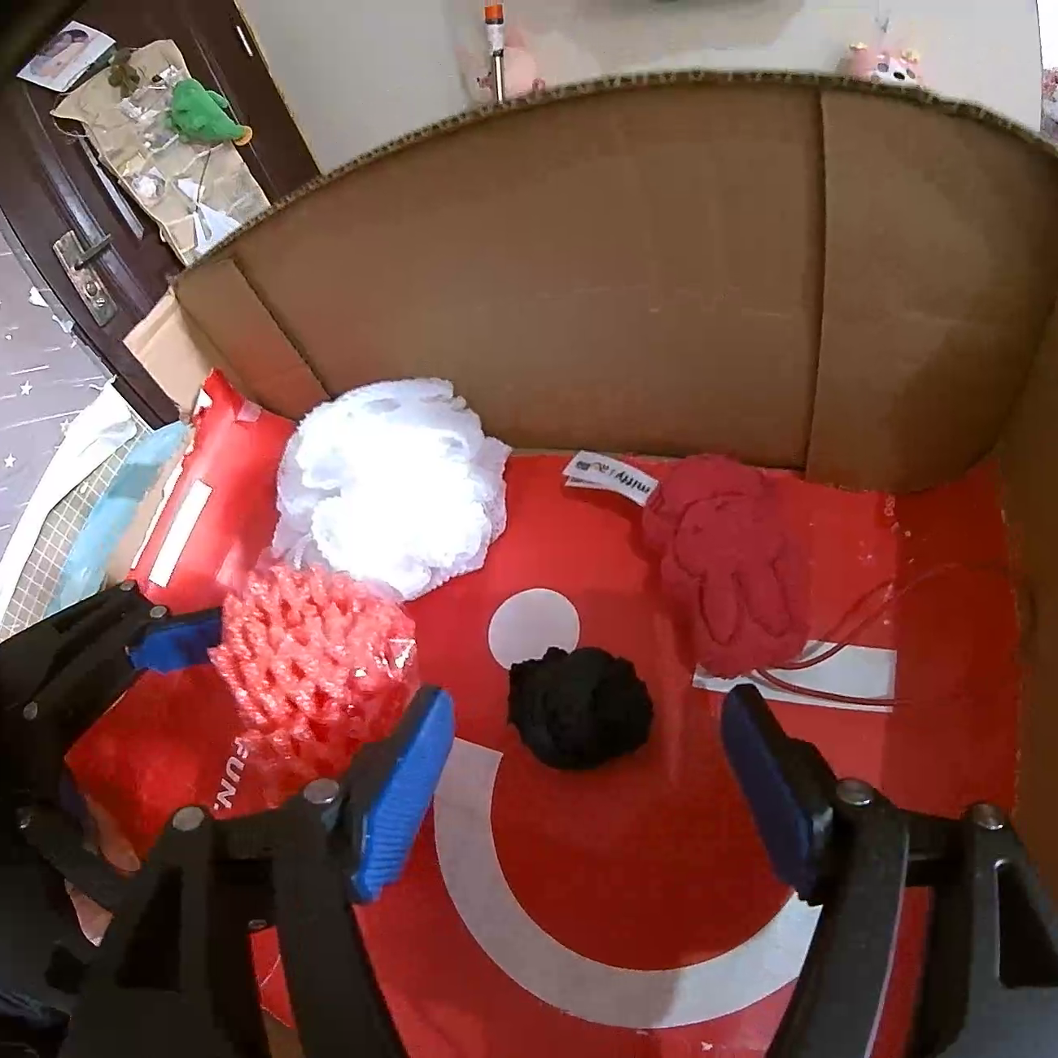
Viewed from the camera, which direction does the white tissue move if it trades places with the black pom: right or left?
1. right 2. left
1.

If the image were wrongly displayed as its mirror image, which way would one look from the black pom to find the white tissue, left or right?
1. right 2. left
1.

Zoomed in at the bottom of this image and scrolling up, which of the black pom or the white tissue comes into view first?
1. the white tissue 2. the black pom
2.

